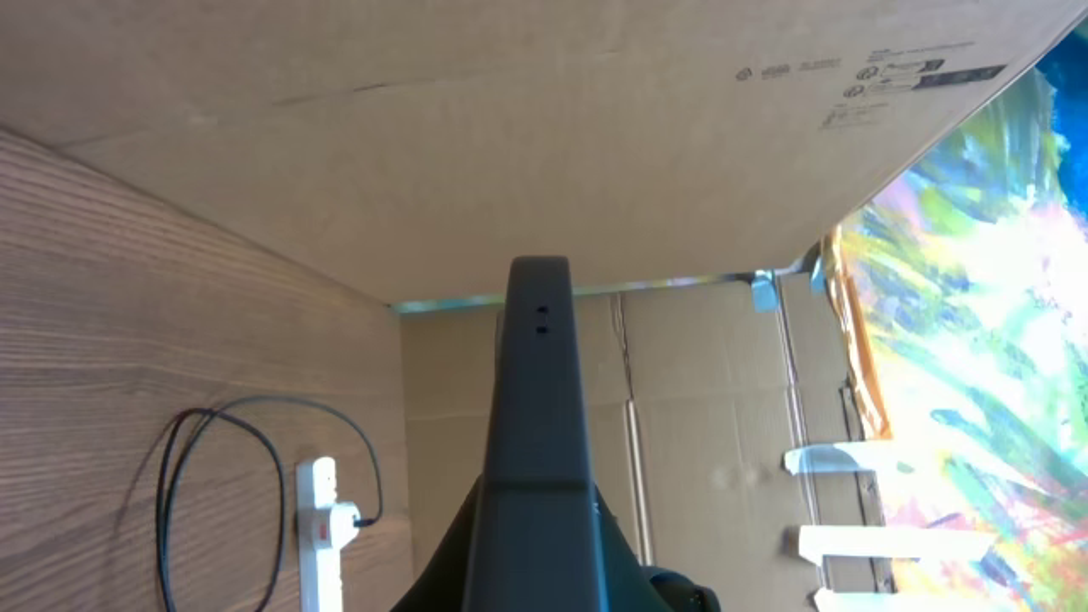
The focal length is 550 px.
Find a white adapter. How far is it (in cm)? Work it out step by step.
Pixel: (330, 517)
Endpoints: (300, 535), (357, 533)
Span in pixels = sqrt((357 - 300)^2 + (535 - 533)^2) = 57 px
Physical span ≈ 6.7 cm
Distance = focal length * physical span / span in pixels = 550 * 6.7 / 57 = 64.6 cm
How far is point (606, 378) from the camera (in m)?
1.06
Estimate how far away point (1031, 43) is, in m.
0.41
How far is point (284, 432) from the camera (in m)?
0.66
